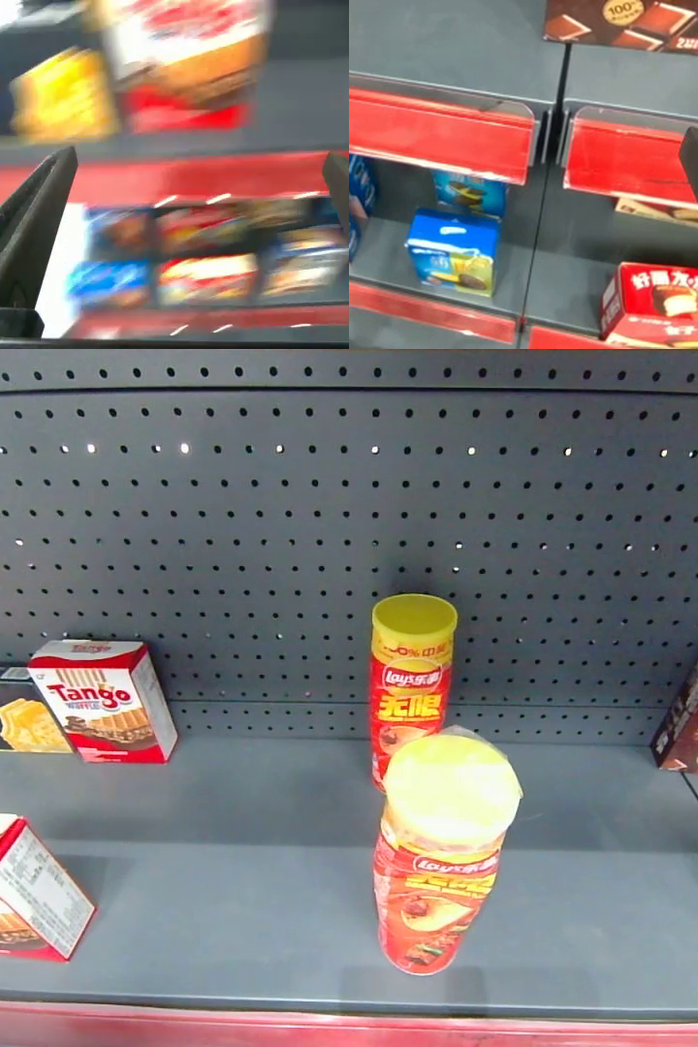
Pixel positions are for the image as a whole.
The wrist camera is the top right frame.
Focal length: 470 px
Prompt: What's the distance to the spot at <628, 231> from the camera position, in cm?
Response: Around 67.3 cm.

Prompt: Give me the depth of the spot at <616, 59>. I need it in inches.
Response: Depth: 10.5 in.

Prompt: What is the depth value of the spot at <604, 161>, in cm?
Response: I'd say 25.6 cm.

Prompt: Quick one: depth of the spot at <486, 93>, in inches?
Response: The depth is 10.0 in.

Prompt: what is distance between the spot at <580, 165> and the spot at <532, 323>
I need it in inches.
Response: Estimated: 16.0 in.

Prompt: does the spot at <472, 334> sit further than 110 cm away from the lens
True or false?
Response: false

